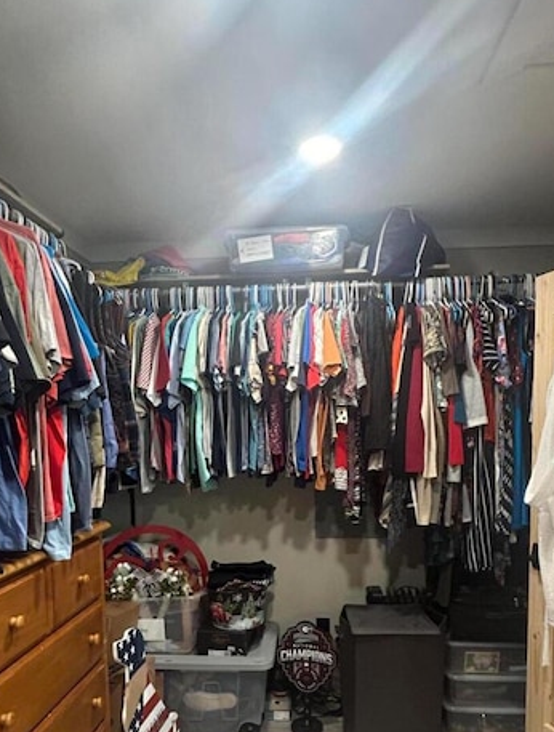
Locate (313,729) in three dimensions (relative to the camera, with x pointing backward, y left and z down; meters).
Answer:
(-2.25, -0.16, 1.64)

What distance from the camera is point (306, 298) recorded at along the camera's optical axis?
2690 mm

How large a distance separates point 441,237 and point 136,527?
7.29 ft

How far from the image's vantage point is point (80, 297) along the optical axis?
177 centimetres

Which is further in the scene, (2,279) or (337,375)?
(337,375)

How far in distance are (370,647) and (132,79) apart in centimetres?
213

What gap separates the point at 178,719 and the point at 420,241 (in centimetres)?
244

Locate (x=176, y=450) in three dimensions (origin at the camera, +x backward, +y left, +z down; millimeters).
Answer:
(-2480, 452, 401)

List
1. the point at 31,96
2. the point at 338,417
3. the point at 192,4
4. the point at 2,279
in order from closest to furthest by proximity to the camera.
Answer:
the point at 2,279, the point at 192,4, the point at 31,96, the point at 338,417

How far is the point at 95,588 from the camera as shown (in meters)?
1.59

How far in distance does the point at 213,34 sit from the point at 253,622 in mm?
2140

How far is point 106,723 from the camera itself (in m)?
1.57

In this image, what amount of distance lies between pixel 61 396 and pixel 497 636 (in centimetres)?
211

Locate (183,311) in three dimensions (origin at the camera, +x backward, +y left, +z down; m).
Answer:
(-2.66, 0.43, -0.22)

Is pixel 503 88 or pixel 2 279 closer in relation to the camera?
pixel 2 279

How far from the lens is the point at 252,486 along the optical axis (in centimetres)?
298

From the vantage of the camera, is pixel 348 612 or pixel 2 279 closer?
pixel 2 279

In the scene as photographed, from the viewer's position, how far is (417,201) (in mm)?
2817

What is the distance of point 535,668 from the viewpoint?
79.8 inches

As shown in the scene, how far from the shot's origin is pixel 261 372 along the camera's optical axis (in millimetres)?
2453

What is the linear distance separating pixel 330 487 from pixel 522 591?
103 cm

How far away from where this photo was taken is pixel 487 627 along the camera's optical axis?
234 cm

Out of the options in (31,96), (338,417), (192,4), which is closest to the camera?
(192,4)
